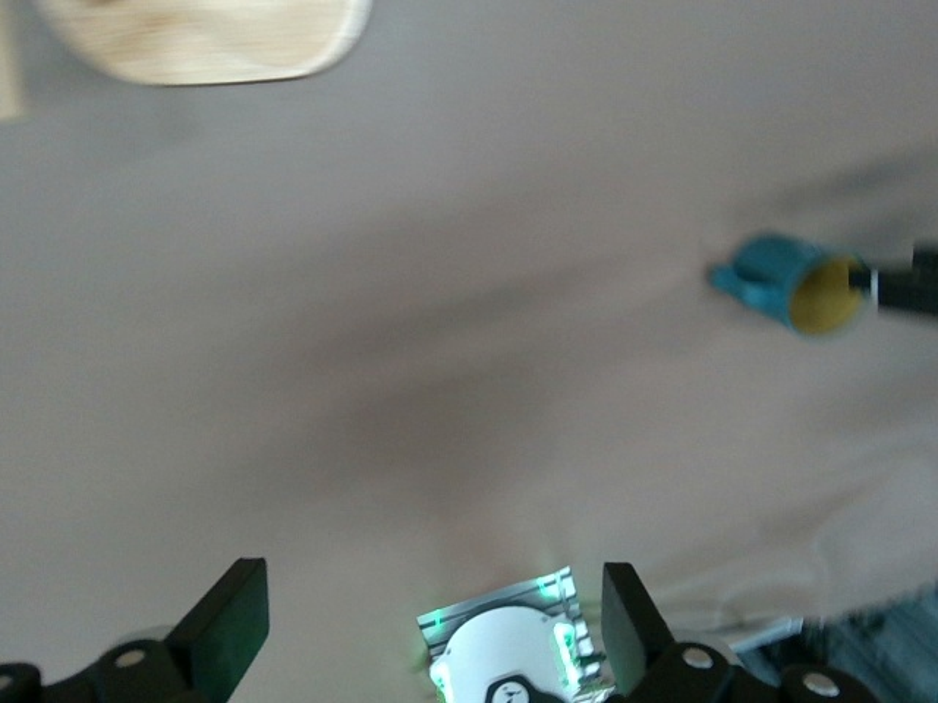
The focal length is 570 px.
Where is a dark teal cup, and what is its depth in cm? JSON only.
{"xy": [783, 277], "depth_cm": 48.7}
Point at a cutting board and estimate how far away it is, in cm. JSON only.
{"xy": [164, 43], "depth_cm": 41.0}
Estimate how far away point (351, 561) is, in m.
0.619
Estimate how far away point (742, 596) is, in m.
0.748
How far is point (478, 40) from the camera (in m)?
0.445
